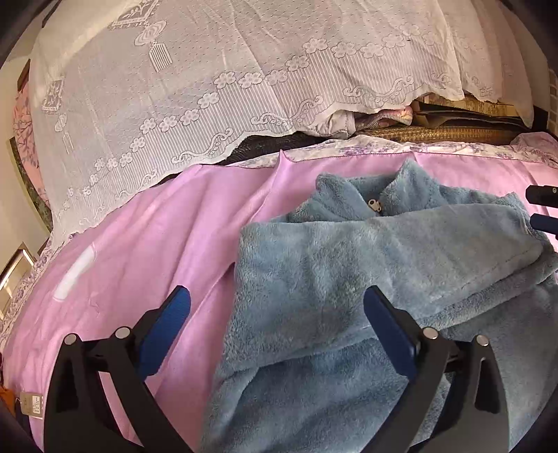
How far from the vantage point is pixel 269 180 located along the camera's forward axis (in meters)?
0.315

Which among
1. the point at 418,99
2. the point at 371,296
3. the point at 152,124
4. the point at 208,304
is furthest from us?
the point at 152,124

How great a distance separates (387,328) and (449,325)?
0.082 meters

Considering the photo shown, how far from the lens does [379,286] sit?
0.443 ft

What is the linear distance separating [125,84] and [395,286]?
27.08 inches

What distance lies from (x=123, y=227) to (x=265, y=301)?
393 millimetres

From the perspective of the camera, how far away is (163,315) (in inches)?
3.12

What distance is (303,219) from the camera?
0.786ft

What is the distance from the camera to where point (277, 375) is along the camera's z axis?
0.391 ft

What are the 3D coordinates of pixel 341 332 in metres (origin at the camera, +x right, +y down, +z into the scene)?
(0.041, 0.067, 0.122)

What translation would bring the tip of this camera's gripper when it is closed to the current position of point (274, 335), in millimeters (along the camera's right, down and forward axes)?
(-1, 38, 4)

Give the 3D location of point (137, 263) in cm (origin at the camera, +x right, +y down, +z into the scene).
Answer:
(-20.0, 5.0, 25.7)

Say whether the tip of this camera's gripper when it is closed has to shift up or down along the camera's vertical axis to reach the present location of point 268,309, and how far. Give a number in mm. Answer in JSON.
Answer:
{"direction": "down", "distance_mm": 25}

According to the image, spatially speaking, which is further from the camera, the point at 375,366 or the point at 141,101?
the point at 141,101

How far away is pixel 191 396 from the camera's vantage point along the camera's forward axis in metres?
0.117

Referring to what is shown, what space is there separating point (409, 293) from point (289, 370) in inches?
3.80

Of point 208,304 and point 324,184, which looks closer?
point 208,304

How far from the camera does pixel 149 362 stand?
0.201ft

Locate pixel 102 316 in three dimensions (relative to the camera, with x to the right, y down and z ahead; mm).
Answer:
(-224, 113, 190)

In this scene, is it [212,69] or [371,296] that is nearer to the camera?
[371,296]

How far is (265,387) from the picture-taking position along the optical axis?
11.3 centimetres

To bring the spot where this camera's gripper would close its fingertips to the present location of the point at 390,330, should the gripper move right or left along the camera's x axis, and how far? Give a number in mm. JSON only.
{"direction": "right", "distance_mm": 49}

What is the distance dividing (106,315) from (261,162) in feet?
1.299

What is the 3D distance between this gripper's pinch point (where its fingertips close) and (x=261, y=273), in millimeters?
52

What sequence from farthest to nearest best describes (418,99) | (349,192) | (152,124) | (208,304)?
(152,124) > (418,99) > (349,192) > (208,304)

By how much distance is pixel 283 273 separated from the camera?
178 millimetres

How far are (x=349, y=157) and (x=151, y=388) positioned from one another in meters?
0.394
